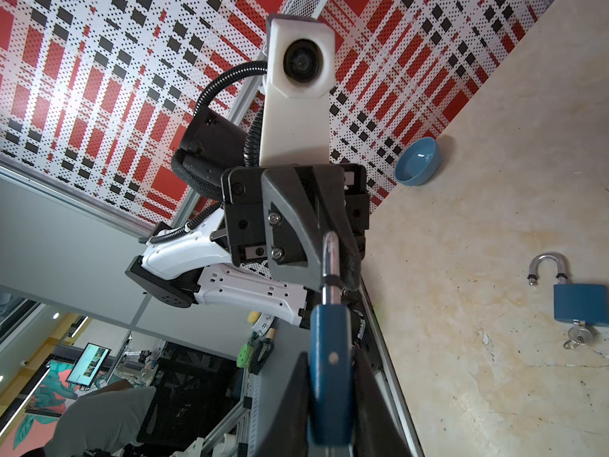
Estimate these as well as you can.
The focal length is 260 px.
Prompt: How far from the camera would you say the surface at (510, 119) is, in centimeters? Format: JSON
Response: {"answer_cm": 44.7}

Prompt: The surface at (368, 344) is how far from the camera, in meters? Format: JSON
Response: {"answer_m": 0.498}

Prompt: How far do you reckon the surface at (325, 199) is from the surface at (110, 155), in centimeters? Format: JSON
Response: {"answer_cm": 72.0}

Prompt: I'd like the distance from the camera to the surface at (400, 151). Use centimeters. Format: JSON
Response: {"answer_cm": 68.7}

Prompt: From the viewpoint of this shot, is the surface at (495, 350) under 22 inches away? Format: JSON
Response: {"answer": true}

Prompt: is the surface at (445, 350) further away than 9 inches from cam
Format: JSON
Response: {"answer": true}

